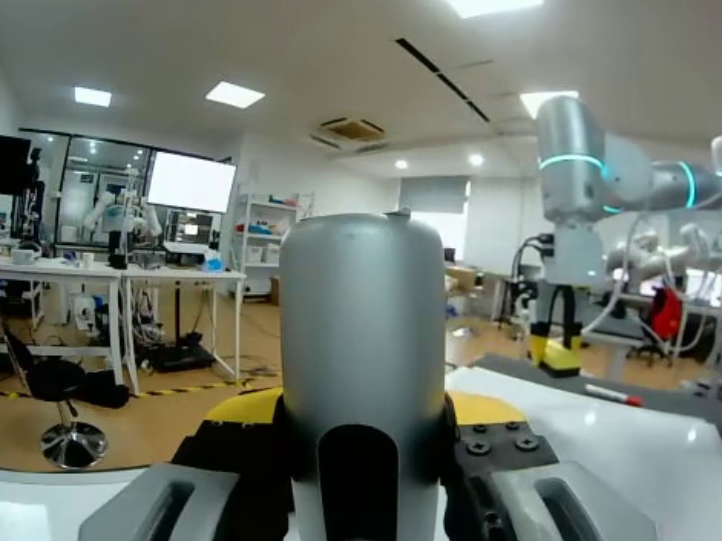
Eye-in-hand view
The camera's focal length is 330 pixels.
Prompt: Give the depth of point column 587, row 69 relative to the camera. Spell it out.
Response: one hundred seventy-seven centimetres

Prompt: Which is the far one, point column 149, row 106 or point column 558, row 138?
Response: point column 149, row 106

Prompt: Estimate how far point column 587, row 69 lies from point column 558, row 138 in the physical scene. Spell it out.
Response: two hundred fifty-four centimetres

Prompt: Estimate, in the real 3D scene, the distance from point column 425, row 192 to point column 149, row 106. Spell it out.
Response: four hundred seventy-two centimetres

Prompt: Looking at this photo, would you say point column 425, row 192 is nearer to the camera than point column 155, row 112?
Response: no

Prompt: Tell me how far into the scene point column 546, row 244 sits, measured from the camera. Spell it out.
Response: thirty-nine centimetres

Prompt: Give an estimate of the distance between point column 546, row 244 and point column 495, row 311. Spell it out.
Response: four hundred sixty-four centimetres

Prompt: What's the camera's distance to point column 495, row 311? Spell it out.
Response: four hundred sixty-one centimetres

